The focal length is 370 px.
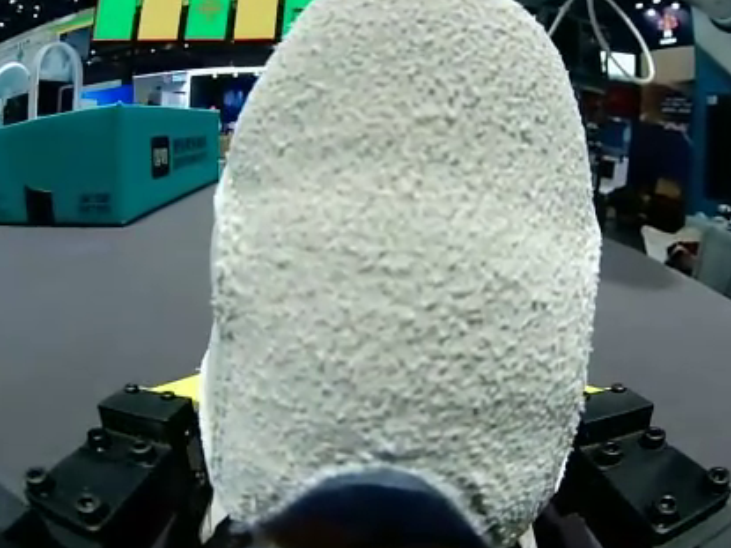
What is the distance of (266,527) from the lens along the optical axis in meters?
0.051

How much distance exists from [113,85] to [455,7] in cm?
590.3

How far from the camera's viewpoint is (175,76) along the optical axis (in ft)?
13.844

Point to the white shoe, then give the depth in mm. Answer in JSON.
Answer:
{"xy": [400, 222], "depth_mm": 51}

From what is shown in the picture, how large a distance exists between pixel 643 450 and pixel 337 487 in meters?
0.063

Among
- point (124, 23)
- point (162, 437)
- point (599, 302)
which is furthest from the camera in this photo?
point (124, 23)

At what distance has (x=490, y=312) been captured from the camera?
5.1 cm

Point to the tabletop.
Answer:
[18, 328]

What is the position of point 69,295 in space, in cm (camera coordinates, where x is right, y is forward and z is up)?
(-21.5, 20.8, -2.2)

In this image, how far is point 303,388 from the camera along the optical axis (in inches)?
2.07

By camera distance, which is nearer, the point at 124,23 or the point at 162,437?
the point at 162,437

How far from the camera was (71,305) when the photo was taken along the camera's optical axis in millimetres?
194

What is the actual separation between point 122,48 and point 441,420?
5966 millimetres

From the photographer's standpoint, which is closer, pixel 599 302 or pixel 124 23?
pixel 599 302

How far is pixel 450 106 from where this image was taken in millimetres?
49

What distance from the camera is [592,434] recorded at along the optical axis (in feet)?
0.215

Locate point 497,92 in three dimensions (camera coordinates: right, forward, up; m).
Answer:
(0.020, 0.049, 0.027)

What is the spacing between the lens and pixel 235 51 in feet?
14.213
